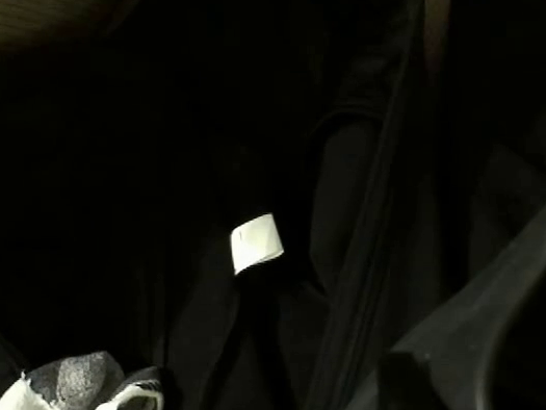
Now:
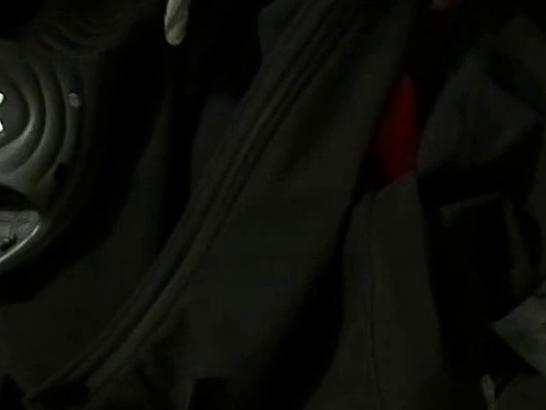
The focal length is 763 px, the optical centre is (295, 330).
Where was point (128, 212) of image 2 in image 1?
out of view
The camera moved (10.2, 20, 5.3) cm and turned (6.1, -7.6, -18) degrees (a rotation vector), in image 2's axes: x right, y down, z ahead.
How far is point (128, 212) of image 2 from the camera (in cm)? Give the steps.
Same point in image 1: out of view, so can't triangulate
Estimated depth ≈ 47.0 cm
